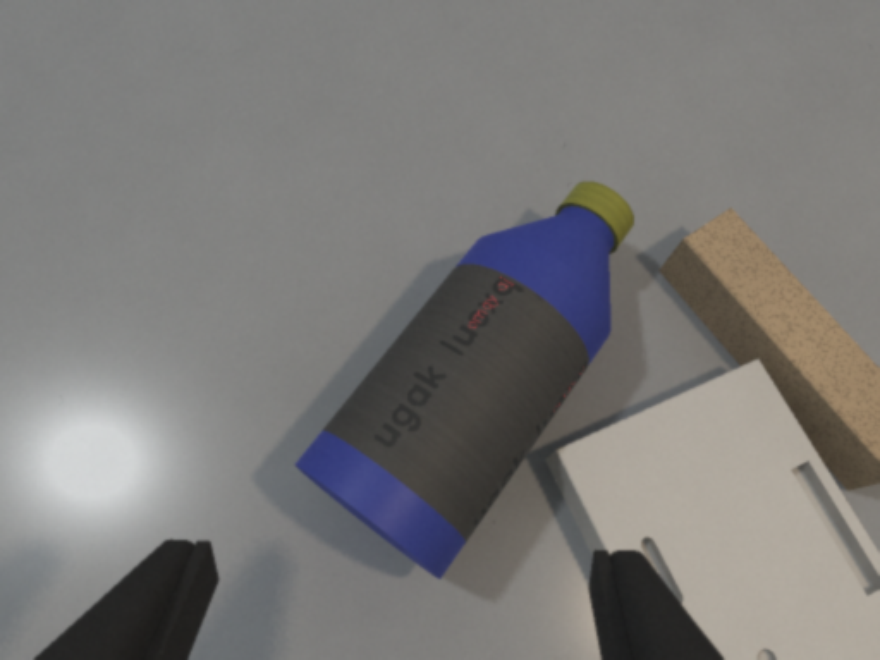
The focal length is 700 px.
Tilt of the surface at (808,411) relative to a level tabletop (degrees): 90
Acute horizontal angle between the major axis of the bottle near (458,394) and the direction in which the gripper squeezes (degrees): 55
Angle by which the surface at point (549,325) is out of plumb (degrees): 66
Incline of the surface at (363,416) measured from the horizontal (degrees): 37
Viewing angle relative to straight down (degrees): 20
